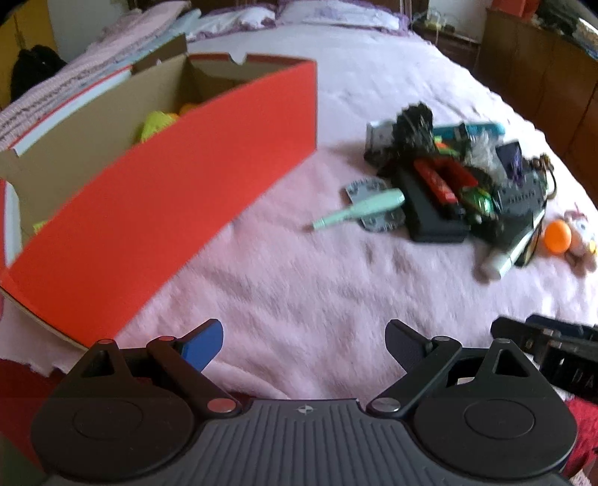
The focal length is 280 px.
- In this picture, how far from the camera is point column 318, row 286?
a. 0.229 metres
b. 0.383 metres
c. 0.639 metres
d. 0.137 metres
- a
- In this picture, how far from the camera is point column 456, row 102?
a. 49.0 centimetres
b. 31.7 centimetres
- a
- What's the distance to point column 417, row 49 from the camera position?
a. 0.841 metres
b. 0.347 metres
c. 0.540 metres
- a
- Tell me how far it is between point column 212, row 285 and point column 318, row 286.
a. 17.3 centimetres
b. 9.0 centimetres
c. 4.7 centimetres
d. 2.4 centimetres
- b
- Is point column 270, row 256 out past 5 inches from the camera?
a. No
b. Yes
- b
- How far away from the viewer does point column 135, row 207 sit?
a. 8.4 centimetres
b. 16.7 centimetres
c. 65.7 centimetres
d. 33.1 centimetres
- b
